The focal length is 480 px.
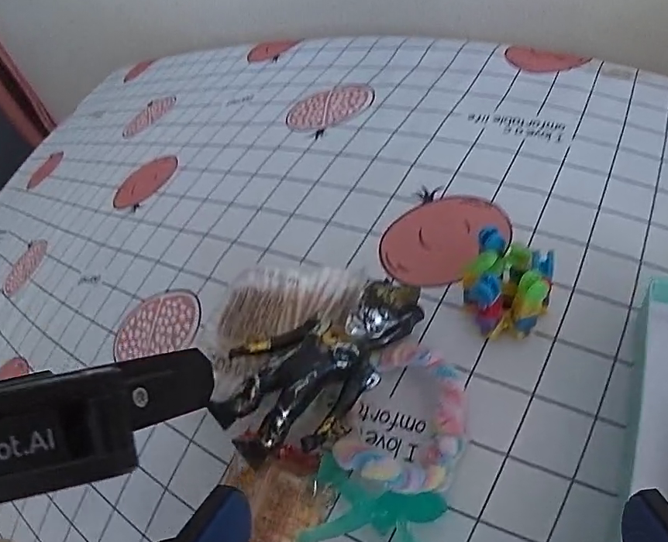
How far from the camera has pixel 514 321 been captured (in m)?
0.190

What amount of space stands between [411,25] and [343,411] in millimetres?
432

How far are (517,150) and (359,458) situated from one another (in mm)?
212

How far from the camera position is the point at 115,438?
0.080 metres

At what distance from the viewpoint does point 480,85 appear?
0.332 metres

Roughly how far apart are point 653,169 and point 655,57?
182 mm

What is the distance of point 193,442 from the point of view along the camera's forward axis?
231 mm

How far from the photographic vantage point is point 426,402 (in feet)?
0.656

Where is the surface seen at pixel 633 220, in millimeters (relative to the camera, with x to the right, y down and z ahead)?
(157, -33, 219)

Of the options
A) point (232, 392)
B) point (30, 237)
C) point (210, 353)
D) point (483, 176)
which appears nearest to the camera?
point (232, 392)

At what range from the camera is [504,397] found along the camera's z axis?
18.8 cm

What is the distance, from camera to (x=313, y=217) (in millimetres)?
297

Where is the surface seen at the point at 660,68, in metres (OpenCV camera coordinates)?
(0.273, -0.199, 0.326)

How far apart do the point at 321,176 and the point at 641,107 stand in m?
0.228

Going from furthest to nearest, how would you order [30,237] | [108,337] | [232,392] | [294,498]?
1. [30,237]
2. [108,337]
3. [232,392]
4. [294,498]

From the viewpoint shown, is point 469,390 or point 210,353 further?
point 210,353

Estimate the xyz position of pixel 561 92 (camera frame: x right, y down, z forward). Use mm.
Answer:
(155, -137, 301)

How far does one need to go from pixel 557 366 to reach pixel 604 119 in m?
0.189

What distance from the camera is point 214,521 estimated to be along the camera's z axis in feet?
0.288

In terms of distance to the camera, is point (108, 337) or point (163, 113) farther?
point (163, 113)

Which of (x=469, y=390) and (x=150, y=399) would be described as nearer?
(x=150, y=399)

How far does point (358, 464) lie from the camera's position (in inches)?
6.35

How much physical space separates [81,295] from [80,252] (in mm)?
60
